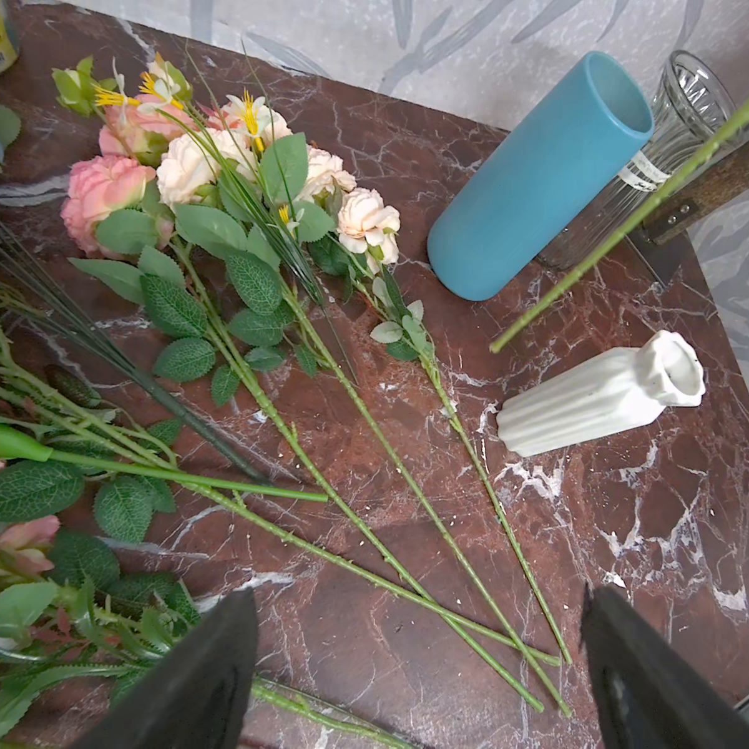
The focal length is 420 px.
> Measuring x from the photo's centre, increasing to the right, is the blue vase at (530, 181)'s horizontal error negative or positive?
positive
> If air were blown at the blue vase at (530, 181) from the photo's middle outward, which way would the blue vase at (530, 181) be pushed, left or right?
right
